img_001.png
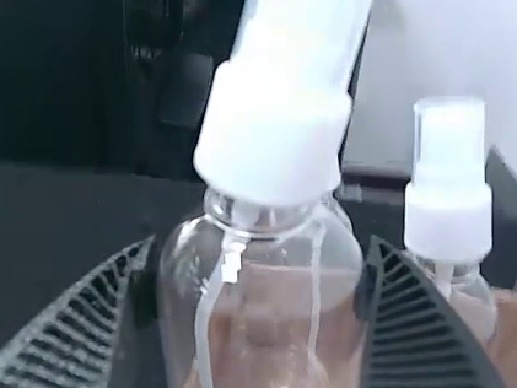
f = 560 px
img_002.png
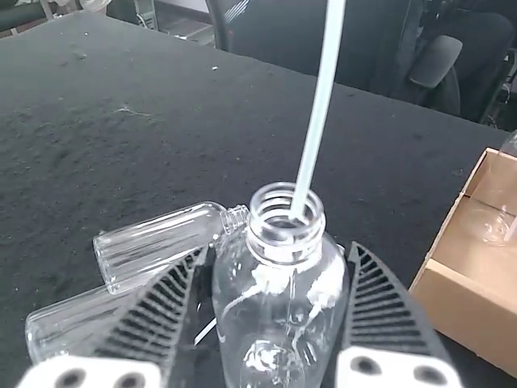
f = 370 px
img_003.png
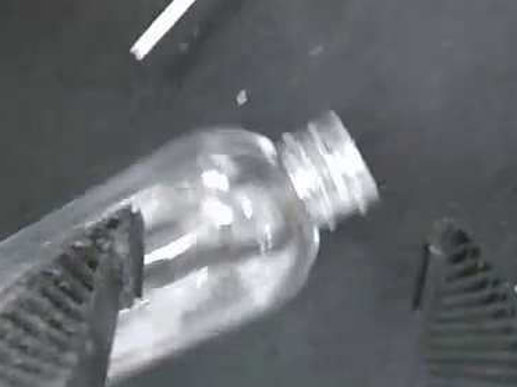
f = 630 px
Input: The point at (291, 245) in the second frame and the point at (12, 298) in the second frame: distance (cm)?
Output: Roughly 24 centimeters.
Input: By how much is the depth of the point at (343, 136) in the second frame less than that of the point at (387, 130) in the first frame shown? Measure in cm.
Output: 134 centimeters.
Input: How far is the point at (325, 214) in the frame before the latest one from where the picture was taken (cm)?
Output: Roughly 30 centimeters.
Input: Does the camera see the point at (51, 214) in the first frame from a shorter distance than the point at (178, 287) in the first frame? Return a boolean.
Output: False
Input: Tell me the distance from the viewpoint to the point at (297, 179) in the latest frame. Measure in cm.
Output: Roughly 16 centimeters.
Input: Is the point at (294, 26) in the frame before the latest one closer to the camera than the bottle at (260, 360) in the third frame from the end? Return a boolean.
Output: False
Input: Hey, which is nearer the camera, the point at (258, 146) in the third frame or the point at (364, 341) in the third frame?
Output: The point at (258, 146) in the third frame.
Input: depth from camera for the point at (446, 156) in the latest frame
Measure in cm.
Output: Roughly 16 centimeters.
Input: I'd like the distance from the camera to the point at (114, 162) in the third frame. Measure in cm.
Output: Roughly 16 centimeters.
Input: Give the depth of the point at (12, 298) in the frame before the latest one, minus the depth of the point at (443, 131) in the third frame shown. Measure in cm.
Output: 9 centimeters.
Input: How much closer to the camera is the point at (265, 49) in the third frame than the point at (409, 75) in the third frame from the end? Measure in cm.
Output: 146 centimeters.
